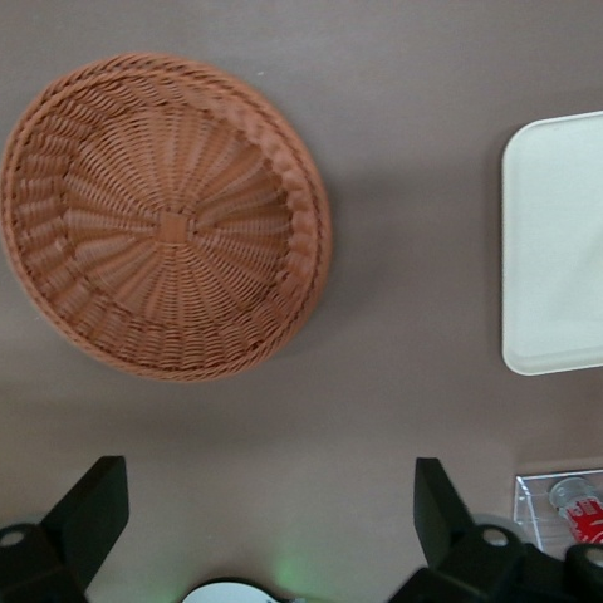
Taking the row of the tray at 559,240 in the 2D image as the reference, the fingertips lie below it.
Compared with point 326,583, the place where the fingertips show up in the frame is higher.
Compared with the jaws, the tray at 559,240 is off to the right.
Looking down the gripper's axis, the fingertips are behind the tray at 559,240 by 0.34 m.
